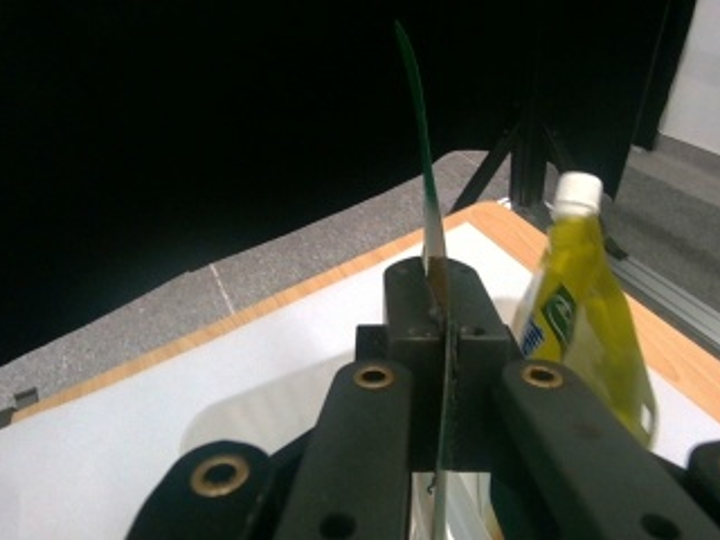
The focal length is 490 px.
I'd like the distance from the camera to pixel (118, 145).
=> 1074 mm
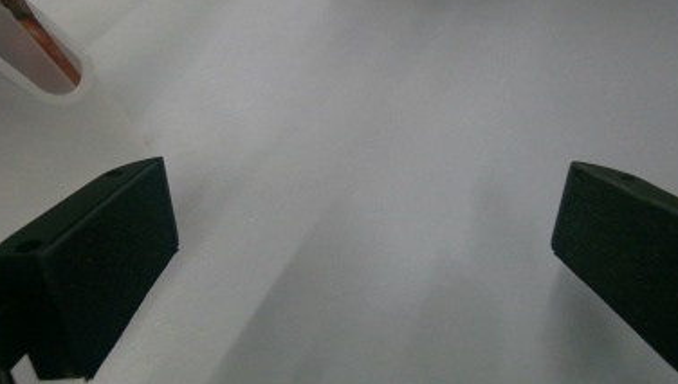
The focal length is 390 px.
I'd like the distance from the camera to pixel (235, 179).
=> 155 mm
